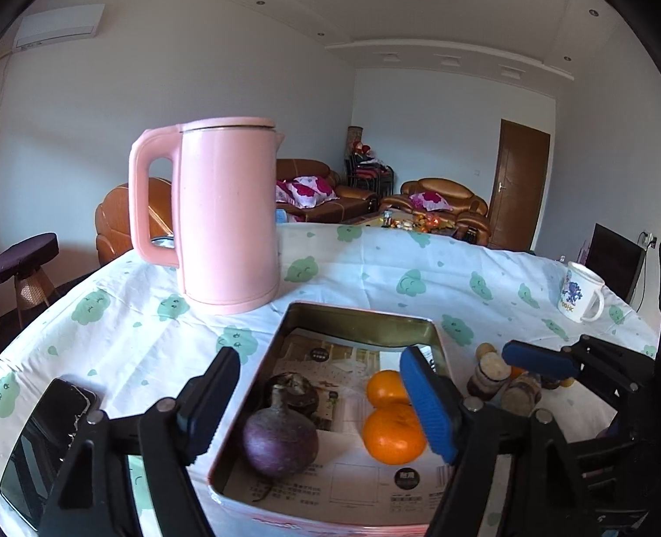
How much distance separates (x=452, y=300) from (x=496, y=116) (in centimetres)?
445.6

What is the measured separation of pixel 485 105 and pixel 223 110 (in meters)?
3.815

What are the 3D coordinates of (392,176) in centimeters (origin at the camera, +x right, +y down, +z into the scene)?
(102.7, -152.5, 418.1)

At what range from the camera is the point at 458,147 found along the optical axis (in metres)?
3.628

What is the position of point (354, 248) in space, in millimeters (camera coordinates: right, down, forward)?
(40, -33, 447)

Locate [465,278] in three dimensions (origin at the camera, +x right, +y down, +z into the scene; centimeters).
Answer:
(24.6, 1.7, 44.5)

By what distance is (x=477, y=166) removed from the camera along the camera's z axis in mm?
3572

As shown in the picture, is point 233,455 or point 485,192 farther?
point 485,192

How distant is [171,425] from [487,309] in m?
0.428

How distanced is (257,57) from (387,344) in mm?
3405

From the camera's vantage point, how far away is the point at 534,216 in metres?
3.342

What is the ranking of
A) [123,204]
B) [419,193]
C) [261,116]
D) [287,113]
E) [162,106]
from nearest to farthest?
[123,204], [162,106], [261,116], [287,113], [419,193]

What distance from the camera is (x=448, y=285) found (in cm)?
42.4

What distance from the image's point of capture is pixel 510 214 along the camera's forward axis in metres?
3.551

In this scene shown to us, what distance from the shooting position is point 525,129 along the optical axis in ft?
9.731

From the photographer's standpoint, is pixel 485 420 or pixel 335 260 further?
pixel 335 260

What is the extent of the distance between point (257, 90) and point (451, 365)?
3313 millimetres

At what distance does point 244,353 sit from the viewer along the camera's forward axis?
0.248 metres

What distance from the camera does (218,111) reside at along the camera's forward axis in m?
2.240

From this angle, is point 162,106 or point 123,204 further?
point 162,106

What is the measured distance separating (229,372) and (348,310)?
17.3 centimetres

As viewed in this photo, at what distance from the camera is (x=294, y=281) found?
397 mm

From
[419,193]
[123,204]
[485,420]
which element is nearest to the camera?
[485,420]
